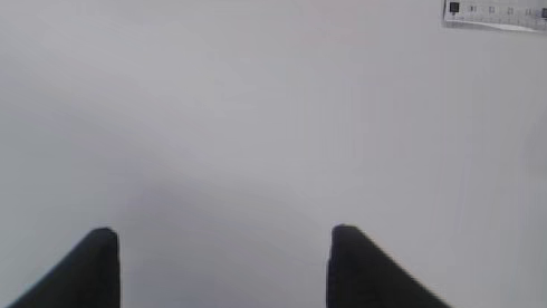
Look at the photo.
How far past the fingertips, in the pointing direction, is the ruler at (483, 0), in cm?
Still 18.3 cm.
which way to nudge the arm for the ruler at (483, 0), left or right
Going by the photo, right.
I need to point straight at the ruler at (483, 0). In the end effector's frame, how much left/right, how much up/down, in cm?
You'd move 13.2 cm to the right and 3.0 cm up.
